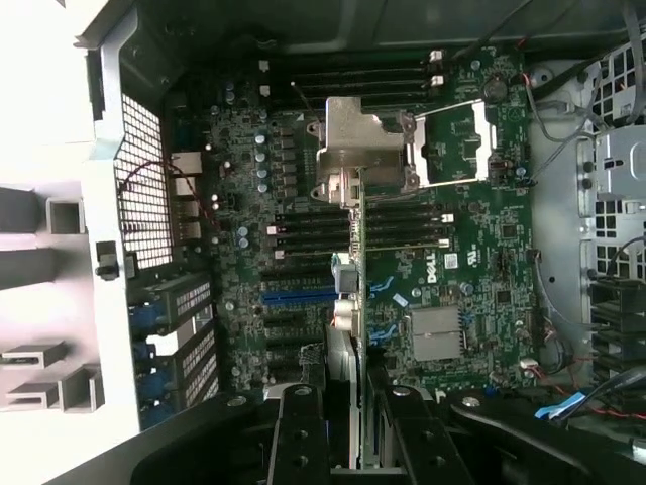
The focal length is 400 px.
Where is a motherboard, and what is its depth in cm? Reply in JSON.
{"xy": [451, 303], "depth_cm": 35.3}
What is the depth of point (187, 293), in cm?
27.6
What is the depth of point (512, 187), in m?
0.35
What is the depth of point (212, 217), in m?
0.34
